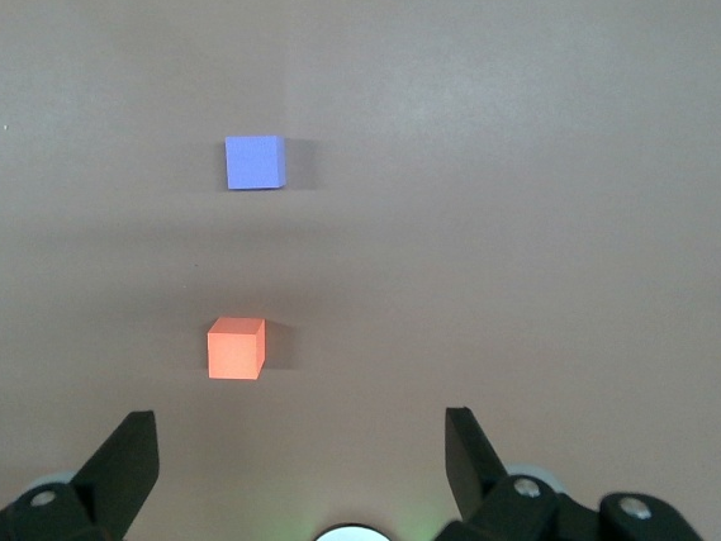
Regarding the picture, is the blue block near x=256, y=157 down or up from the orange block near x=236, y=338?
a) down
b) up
b) up
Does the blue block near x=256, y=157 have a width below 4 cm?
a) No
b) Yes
a) No
